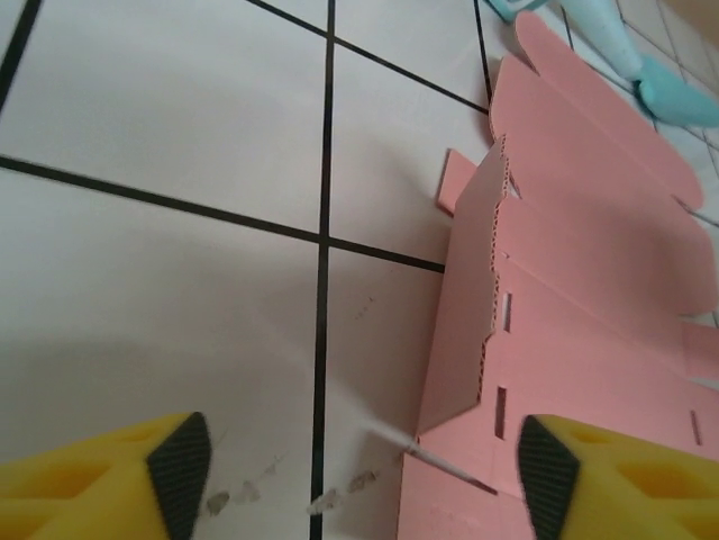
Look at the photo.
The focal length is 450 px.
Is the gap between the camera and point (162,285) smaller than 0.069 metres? No.
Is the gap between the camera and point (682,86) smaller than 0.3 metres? No.
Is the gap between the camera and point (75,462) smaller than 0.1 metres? Yes.
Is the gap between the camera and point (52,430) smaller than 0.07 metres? No.
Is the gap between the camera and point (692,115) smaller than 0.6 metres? Yes.
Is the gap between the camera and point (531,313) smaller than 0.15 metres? No.
